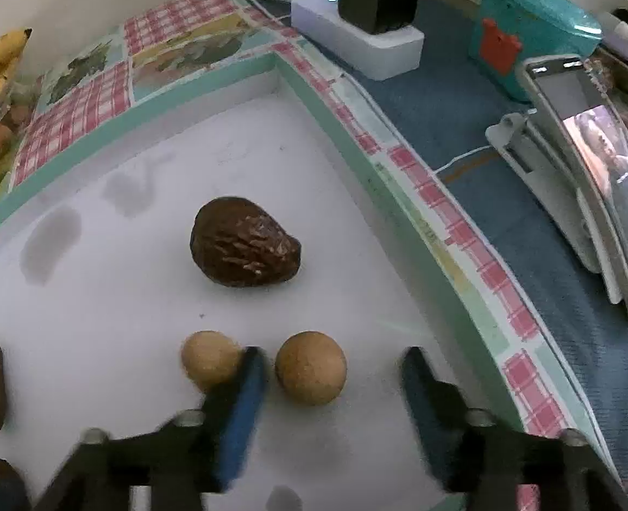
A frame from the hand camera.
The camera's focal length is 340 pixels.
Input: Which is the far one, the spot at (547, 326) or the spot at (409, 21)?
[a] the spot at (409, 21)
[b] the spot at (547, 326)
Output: [a]
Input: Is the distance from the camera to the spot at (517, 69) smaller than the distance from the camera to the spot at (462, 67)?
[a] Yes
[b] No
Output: [a]
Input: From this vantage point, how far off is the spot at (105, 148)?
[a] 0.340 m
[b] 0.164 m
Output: [b]
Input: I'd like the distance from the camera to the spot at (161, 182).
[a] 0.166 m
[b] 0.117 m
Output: [a]
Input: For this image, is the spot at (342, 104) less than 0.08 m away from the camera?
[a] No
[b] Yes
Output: [a]
